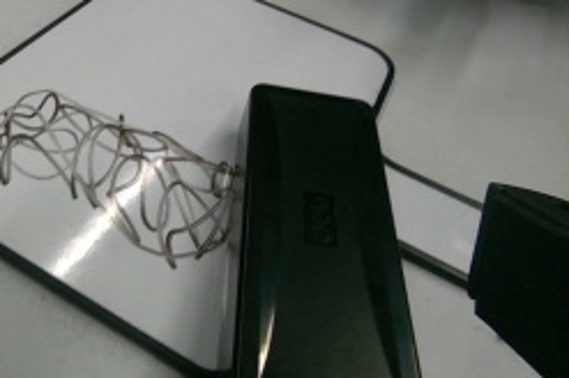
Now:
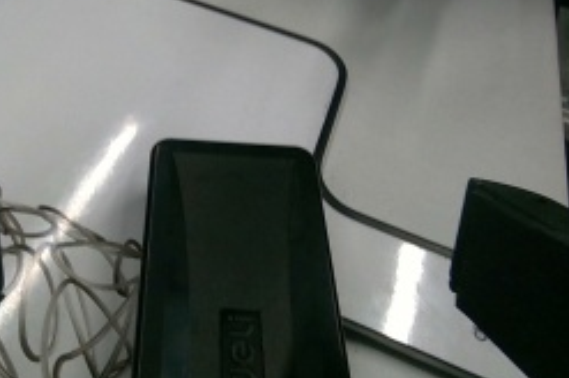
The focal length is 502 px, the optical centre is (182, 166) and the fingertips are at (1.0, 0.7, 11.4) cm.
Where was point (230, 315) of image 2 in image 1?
[311, 195]
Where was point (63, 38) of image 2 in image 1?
[168, 19]
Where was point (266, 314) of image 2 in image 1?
[337, 198]
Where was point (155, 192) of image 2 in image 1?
[254, 115]
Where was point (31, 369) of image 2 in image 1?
[149, 235]
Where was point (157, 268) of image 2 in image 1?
[258, 160]
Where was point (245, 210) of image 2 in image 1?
[321, 134]
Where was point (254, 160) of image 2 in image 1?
[328, 103]
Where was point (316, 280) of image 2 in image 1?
[373, 182]
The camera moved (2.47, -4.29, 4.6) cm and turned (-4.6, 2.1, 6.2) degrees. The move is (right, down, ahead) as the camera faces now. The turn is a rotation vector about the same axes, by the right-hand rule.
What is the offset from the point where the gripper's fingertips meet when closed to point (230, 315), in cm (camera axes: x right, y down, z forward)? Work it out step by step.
In image 1: (311, 195)
Lens distortion: small
Without the rotation = (311, 195) rotated by (4.6, -2.1, -6.2) degrees = (292, 142)
Disparity in y = 142 - 315 = -173 px
Pixels from centre = 142 - 166 = -24 px
Depth = (focal length * move down - pixels from centre * move ahead) / disparity = (502 * (-4.29) - (-24) * 4.6) / (-173) = (-2153.58 - (-110.4)) / (-173) = -2043.18 / (-173) = 11.8 cm
Right of the camera = (x - centre x) * depth / focal length = (230 - 182) * 11.8 / 502 = 1.1 cm
Down from the camera = (y - centre y) * depth / focal length = (315 - 166) * 11.8 / 502 = 3.5 cm
From the fingertips = (right, down, depth) - fingertips = (1.1, 3.5, 11.8) - (1.0, 0.7, 11.4) = (0.1, 2.8, 0.4) cm
Between the fingers? no
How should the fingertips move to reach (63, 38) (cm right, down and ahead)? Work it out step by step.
In image 1: (168, 19)
Lens distortion: small
Without the rotation = (168, 19) rotated by (4.6, -2.1, -6.2) degrees = (130, -23)
Disparity in x = 130 - 63 = 67 px
Pixels from centre = 130 - 182 = -52 px
Depth = (focal length * move right - pixels from centre * move ahead) / disparity = (502 * 2.47 - (-52) * 4.6) / 67 = (1239.94 - (-239.2)) / 67 = 1479.14 / 67 = 22.1 cm
Right of the camera = (x - centre x) * depth / focal length = (63 - 182) * 22.1 / 502 = -5.2 cm
Down from the camera = (y - centre y) * depth / focal length = (38 - 166) * 22.1 / 502 = -5.6 cm
From the fingertips = (right, down, depth) - fingertips = (-5.2, -5.6, 22.1) - (1.0, 0.7, 11.4) = (-6.2, -6.3, 10.7) cm
Between the fingers? no
